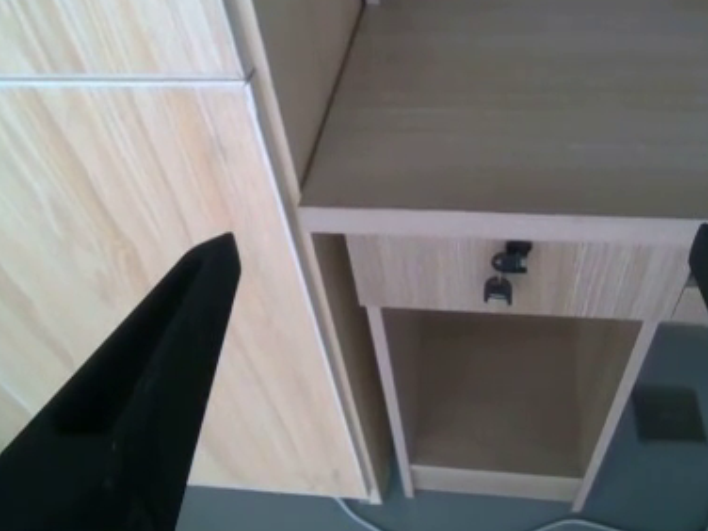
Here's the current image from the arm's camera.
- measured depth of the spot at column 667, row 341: 104.3 centimeters.
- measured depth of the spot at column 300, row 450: 76.9 centimeters.
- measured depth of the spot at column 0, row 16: 37.8 centimeters.
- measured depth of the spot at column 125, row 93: 40.5 centimeters.
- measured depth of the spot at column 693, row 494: 89.1 centimeters.
